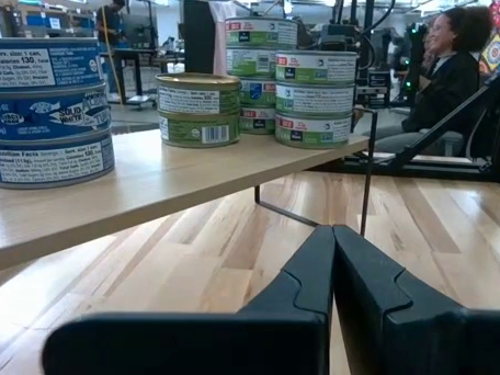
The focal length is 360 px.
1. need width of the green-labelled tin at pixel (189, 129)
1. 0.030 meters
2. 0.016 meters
1
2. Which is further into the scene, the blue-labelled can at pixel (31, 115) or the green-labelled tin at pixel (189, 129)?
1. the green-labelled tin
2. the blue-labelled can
1
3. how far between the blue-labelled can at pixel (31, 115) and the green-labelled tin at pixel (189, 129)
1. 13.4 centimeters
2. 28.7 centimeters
1
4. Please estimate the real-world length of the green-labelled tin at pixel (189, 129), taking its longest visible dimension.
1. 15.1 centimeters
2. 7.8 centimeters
2
